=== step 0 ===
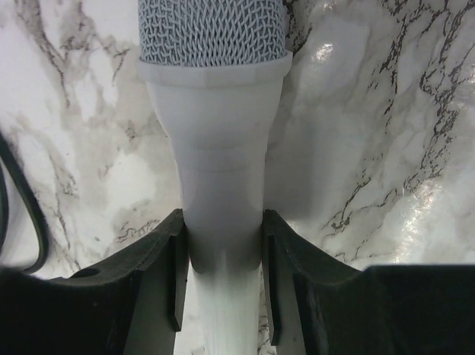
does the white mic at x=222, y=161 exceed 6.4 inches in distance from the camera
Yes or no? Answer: No
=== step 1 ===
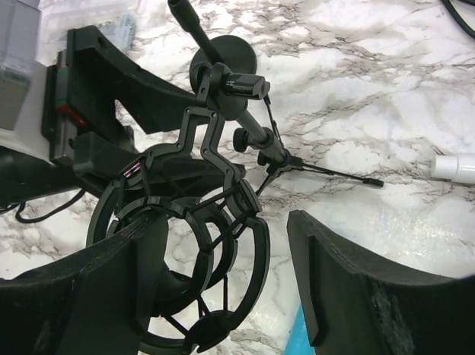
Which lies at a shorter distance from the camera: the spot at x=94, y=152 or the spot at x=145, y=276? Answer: The spot at x=145, y=276 sits closer.
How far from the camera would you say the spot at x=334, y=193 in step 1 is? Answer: Looks like 14.9 inches.
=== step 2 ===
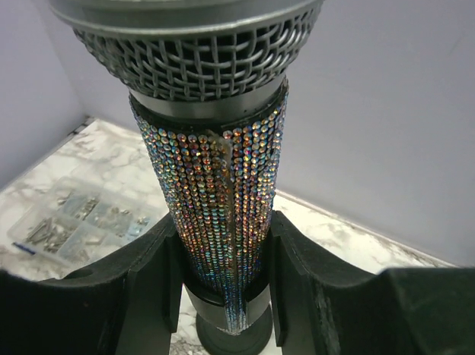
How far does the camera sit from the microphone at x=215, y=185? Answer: Roughly 3.1 inches from the viewpoint.
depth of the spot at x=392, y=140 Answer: I'd say 15.8 inches.
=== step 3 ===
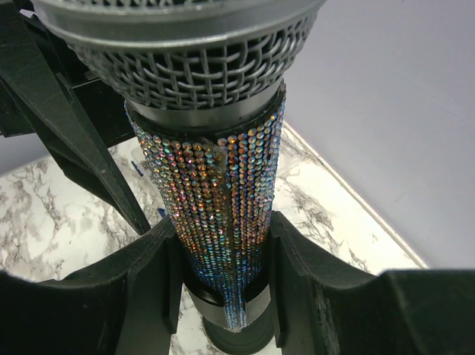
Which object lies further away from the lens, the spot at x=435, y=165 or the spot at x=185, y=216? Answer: The farther one is the spot at x=435, y=165.
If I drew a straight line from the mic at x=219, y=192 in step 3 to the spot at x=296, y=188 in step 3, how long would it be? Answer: They're about 19.0 inches apart.
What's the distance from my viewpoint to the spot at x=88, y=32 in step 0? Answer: About 5.7 inches from the camera.
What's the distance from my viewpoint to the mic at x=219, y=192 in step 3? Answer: Estimated at 3.1 inches.
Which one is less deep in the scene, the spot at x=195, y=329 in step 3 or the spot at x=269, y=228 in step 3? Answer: Pretty sure it's the spot at x=269, y=228 in step 3.
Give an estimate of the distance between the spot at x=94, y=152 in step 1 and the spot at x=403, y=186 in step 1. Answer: Straight line: 13.4 inches.
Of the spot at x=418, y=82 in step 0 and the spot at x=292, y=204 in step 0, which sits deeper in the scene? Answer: The spot at x=292, y=204 in step 0 is more distant.
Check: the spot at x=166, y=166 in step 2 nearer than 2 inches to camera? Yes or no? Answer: No
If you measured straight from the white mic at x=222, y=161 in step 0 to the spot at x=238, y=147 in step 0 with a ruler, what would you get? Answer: roughly 0.3 inches
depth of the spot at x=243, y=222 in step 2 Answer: I'd say 3.7 inches.
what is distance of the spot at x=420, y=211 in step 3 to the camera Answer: 17.0 inches.
